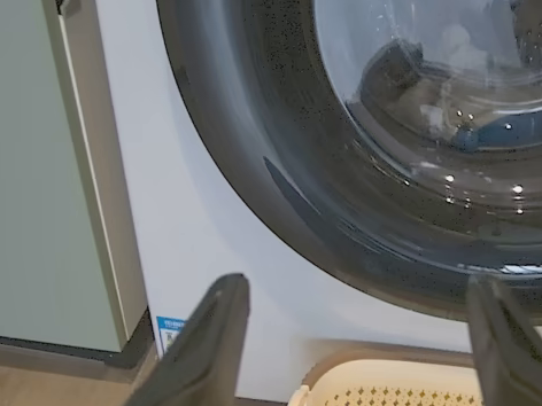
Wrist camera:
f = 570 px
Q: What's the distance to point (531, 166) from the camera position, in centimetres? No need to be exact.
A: About 42 centimetres from the camera.
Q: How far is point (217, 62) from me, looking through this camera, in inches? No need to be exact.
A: 15 inches.
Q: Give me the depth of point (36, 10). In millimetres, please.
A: Estimated at 428 millimetres.
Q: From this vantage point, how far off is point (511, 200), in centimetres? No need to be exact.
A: 43 centimetres.
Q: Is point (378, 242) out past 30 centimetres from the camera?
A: yes
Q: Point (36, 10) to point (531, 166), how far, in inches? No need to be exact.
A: I'd say 15 inches.
